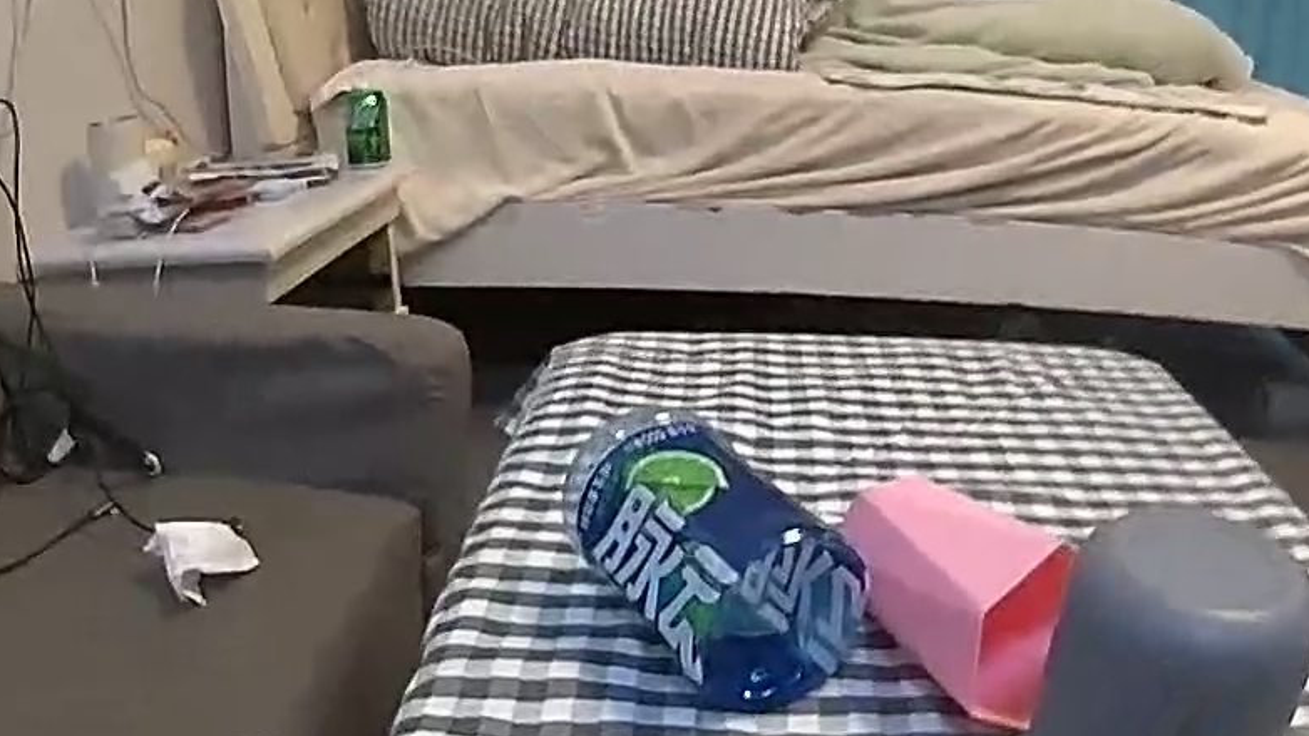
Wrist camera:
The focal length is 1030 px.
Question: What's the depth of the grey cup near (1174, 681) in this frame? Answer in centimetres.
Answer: about 21.5 centimetres

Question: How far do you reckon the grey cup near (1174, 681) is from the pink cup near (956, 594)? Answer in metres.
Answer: about 0.104 metres

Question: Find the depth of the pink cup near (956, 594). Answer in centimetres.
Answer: about 31.4 centimetres

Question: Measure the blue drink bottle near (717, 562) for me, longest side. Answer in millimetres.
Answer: about 117 millimetres

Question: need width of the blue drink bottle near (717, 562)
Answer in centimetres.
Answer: about 6.3 centimetres

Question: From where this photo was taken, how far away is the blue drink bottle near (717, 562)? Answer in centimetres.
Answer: about 31.3 centimetres

